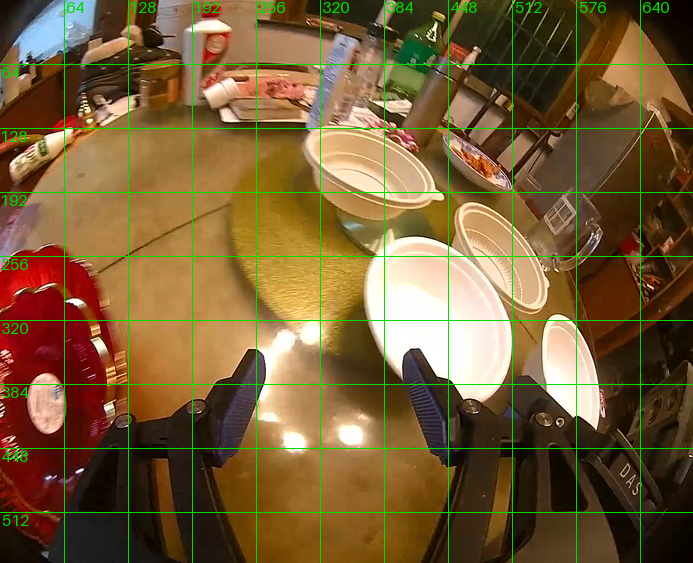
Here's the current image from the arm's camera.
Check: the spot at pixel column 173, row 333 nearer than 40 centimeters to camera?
Yes
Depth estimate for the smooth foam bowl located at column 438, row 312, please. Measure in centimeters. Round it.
Around 21 centimeters
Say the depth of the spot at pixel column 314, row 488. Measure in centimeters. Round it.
Around 15 centimeters
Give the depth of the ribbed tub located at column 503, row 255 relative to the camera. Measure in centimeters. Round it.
Around 30 centimeters
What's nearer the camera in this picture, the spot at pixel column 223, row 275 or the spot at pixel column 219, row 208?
The spot at pixel column 223, row 275
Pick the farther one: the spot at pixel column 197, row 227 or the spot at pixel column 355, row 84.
The spot at pixel column 355, row 84
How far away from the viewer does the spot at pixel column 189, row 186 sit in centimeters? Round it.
Around 26 centimeters
